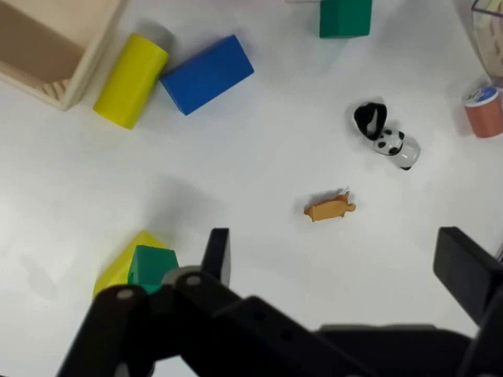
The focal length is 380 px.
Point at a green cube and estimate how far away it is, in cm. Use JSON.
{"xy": [345, 18], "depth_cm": 28.8}
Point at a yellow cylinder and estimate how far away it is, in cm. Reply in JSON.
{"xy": [131, 81], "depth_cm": 25.6}
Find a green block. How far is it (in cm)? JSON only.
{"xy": [152, 265], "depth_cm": 26.3}
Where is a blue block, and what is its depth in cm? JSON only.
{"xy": [207, 75], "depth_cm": 26.9}
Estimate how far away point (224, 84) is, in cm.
27.4
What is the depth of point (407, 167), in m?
0.370
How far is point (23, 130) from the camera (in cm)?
26.8
